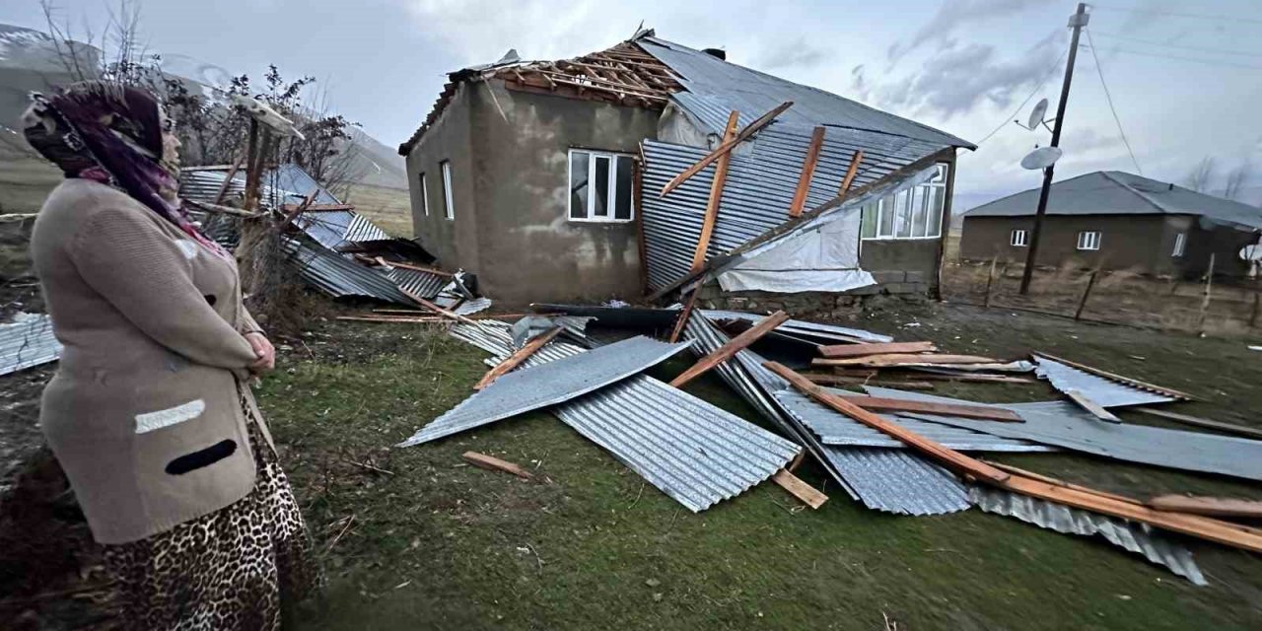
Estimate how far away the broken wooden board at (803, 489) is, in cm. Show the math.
Edges: (775, 473), (823, 504)
Real span ≈ 39.9 cm
Span in the image = √((823 − 775)² + (504 − 473)²) = 57 px
Focal length ≈ 480 px
Depth = focal length × real span ÷ span in the image = 480 × 39.9 ÷ 57 = 336.0 cm
